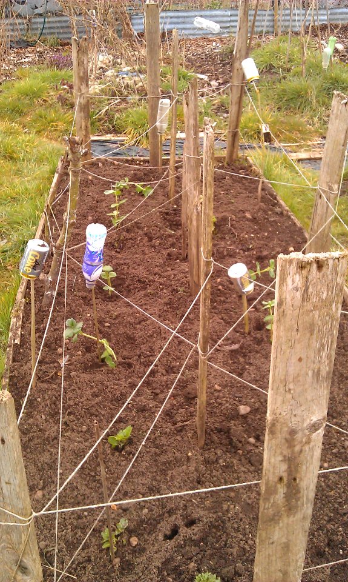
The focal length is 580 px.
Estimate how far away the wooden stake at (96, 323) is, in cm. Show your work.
Endpoints: (93, 287), (99, 360)
Physical size ~ 33.7 cm
Size in the image = sqrt((99 - 93)**2 + (360 - 287)**2) = 73 px
Depth = focal length * physical size / size in the image = 580 * 33.7 / 73 = 267.8 cm
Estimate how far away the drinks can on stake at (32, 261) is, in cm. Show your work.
Endpoints: (41, 239), (26, 278)
Physical size ~ 16.3 cm
Size in the image = sqrt((41 - 26)**2 + (278 - 239)**2) = 42 px
Depth = focal length * physical size / size in the image = 580 * 16.3 / 42 = 225.1 cm
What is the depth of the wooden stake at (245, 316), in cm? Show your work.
Endpoints: (243, 293), (247, 333)
Physical size ~ 19.0 cm
Size in the image = sqrt((247 - 243)**2 + (333 - 293)**2) = 40 px
Depth = focal length * physical size / size in the image = 580 * 19.0 / 40 = 275.5 cm
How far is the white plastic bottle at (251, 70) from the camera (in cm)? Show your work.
Endpoints: (246, 58), (253, 81)
Physical size ~ 14.5 cm
Size in the image = sqrt((253 - 246)**2 + (81 - 58)**2) = 24 px
Depth = focal length * physical size / size in the image = 580 * 14.5 / 24 = 350.4 cm
